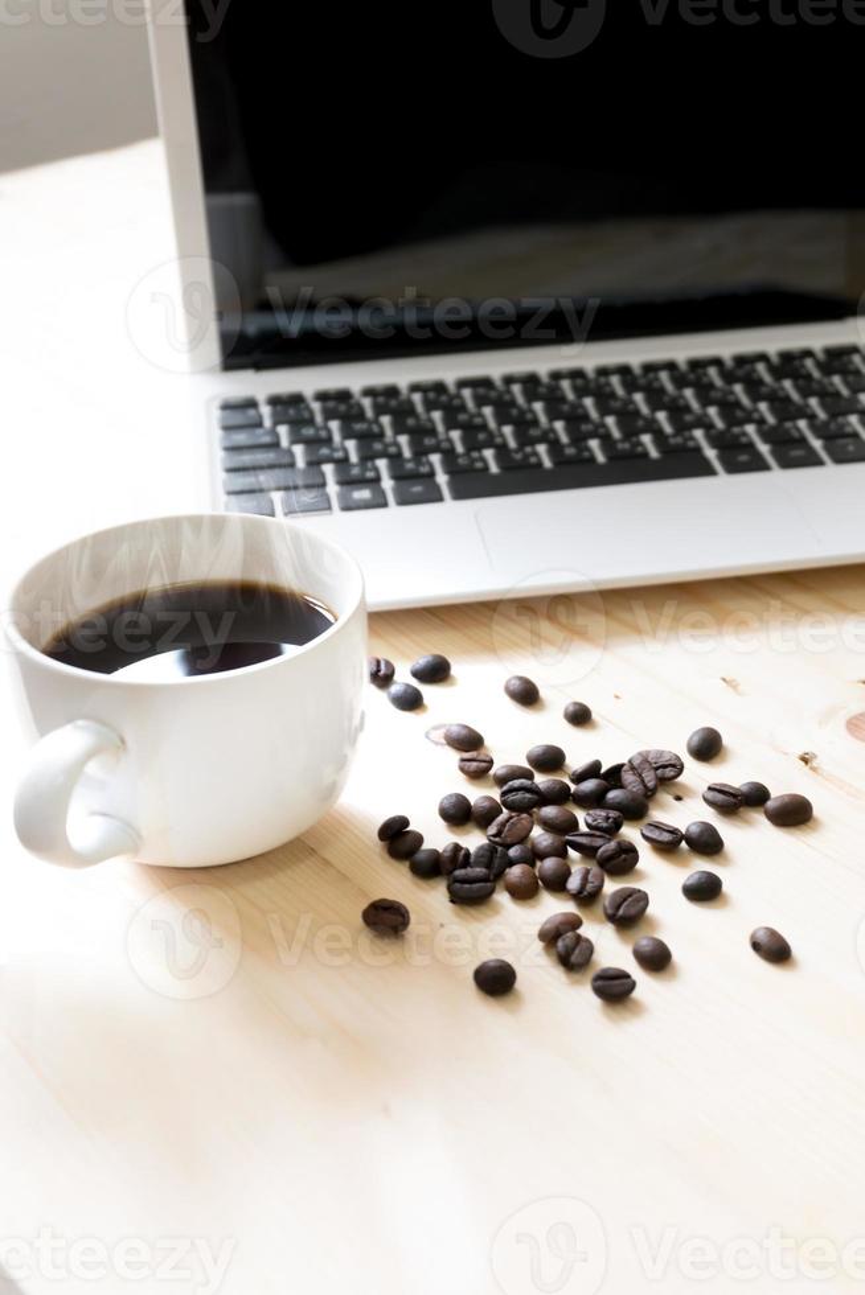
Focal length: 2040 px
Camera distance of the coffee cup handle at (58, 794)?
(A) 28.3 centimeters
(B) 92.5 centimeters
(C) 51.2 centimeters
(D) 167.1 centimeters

C

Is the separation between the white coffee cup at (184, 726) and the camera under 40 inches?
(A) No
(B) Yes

B

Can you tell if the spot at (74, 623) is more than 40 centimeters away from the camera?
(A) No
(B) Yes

B

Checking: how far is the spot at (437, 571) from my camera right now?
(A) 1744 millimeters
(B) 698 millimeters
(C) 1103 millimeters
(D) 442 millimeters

B

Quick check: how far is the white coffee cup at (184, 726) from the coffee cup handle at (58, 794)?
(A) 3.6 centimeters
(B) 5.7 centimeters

A

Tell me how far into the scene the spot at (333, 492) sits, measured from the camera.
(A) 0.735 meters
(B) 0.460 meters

A

